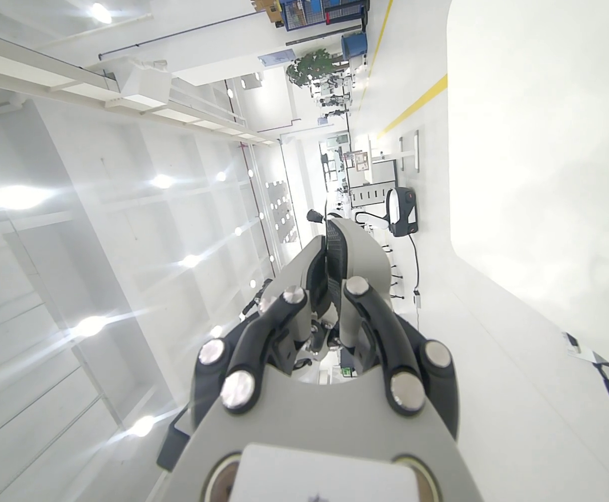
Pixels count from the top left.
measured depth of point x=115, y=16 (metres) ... 4.22
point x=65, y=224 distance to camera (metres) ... 4.01
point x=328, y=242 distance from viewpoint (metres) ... 0.12
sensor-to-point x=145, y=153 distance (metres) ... 5.07
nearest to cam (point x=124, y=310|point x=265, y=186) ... point x=124, y=310
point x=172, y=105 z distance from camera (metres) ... 4.79
